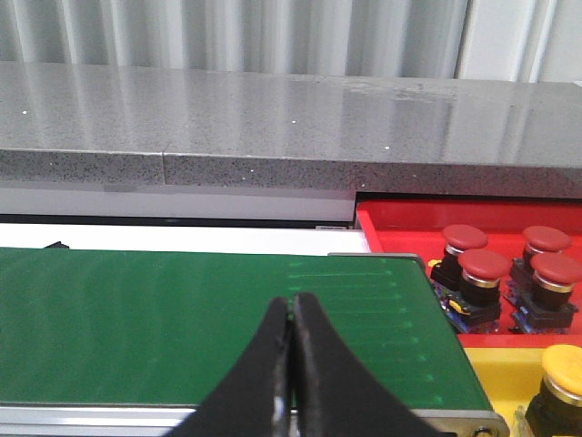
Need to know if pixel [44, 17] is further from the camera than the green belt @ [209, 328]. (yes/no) yes
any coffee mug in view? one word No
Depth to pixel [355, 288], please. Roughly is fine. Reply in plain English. Approximately 0.32 meters.
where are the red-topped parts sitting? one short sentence They are in the red area to the right of the green surface.
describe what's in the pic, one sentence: A flat green surface with a metal edge sits beside a red area and a yellow area holding round-topped parts, with a speckled grey slab behind.
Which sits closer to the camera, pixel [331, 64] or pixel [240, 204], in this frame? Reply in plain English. It looks like pixel [240, 204] is nearer.
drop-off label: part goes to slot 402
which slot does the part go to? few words Slot 402
